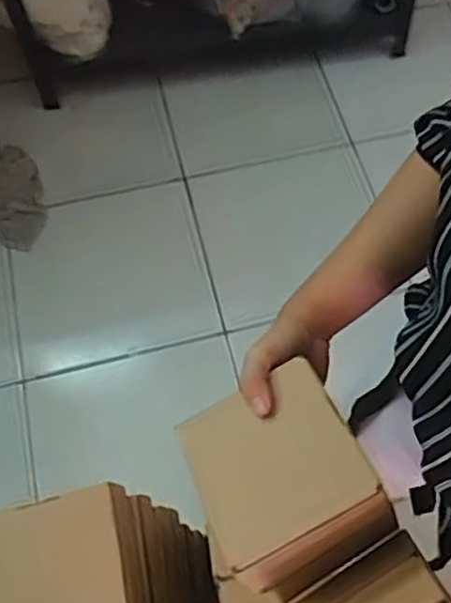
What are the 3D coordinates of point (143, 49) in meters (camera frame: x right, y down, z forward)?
(-0.205, -0.639, 1.781)

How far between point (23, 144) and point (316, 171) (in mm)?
722

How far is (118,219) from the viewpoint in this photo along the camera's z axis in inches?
66.85

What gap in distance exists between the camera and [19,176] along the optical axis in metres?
1.689

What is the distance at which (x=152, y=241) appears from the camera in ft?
5.615

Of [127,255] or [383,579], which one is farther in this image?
[127,255]

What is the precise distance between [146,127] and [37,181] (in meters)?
0.314

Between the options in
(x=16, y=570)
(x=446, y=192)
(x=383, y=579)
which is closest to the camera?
(x=446, y=192)

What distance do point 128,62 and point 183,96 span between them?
17.2 centimetres

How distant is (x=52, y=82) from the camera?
5.561ft

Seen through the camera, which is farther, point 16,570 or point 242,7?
point 242,7

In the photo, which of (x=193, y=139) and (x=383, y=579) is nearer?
(x=383, y=579)

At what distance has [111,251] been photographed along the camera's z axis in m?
1.690

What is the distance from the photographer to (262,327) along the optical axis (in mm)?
1518

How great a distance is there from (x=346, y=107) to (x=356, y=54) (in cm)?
14.8

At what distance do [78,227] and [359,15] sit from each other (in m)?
0.877

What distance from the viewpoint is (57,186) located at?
67.83 inches

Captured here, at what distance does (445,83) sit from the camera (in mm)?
1743

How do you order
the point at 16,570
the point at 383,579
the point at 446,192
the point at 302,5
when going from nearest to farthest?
the point at 446,192, the point at 383,579, the point at 16,570, the point at 302,5

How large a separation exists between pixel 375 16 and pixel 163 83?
56.6 cm

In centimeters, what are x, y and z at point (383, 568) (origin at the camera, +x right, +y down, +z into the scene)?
(10.8, 18.3, 47.4)

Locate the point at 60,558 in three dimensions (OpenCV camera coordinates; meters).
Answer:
(-0.169, 0.264, 0.734)

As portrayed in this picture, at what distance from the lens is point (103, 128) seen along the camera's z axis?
5.847ft
